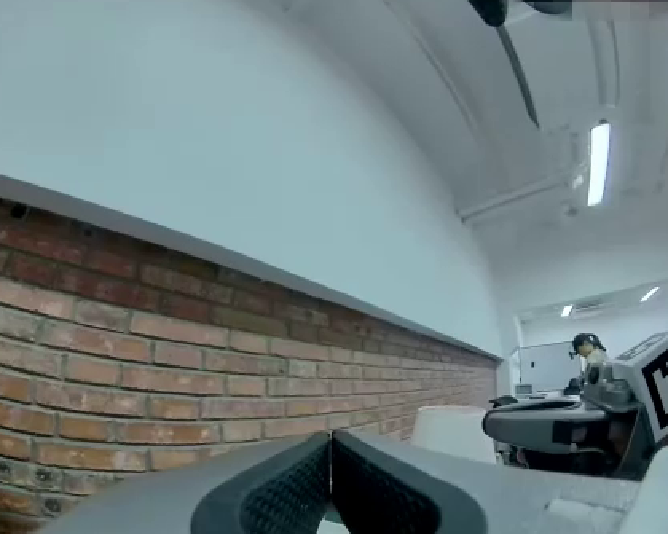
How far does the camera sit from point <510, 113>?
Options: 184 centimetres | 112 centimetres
184 centimetres
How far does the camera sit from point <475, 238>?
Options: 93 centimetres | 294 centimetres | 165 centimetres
294 centimetres
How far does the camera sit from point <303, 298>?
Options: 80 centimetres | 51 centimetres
80 centimetres
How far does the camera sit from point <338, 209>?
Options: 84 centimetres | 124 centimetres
84 centimetres
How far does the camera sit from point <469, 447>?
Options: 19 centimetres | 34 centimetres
34 centimetres
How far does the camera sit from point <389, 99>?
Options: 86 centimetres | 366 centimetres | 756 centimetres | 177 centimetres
177 centimetres
